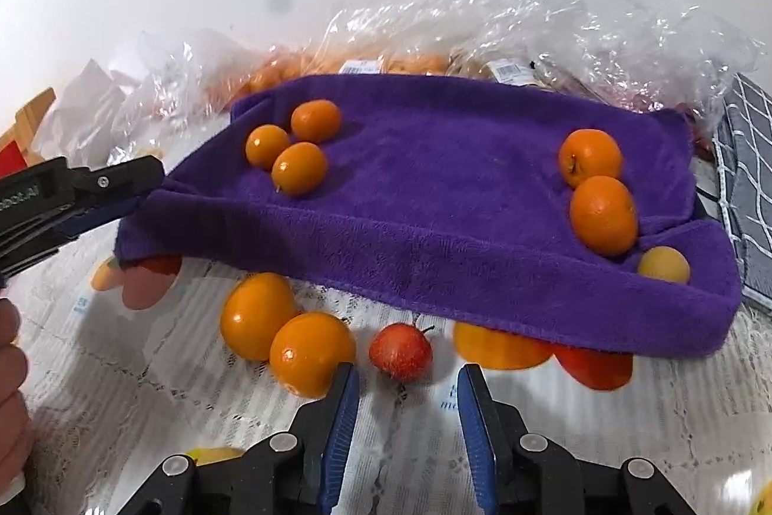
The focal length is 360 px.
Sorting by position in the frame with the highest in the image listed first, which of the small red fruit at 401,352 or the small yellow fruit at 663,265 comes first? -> the small yellow fruit
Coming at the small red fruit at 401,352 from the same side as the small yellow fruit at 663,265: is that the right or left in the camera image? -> right
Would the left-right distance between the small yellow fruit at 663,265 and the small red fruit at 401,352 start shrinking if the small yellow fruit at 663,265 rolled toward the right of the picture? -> no
